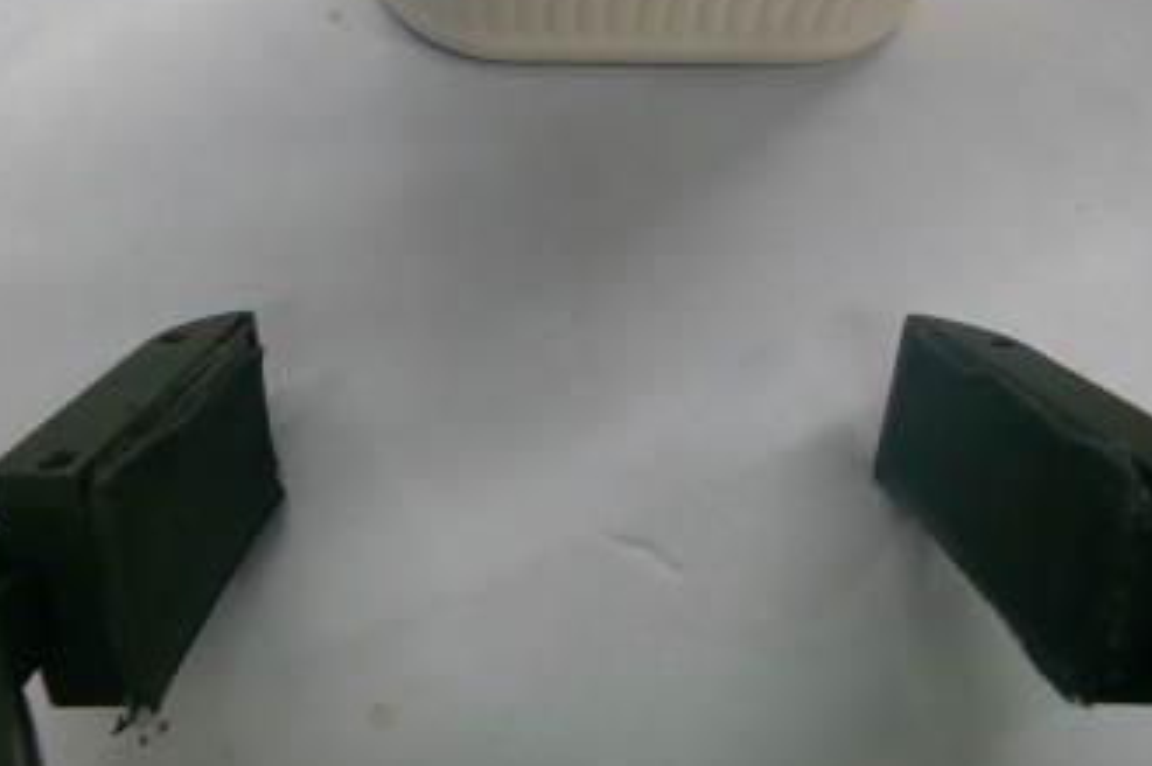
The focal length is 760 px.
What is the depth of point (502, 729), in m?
0.089
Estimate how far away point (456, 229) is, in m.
0.118
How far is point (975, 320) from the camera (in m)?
0.113
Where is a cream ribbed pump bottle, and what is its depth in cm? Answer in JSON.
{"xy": [653, 1], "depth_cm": 12.1}
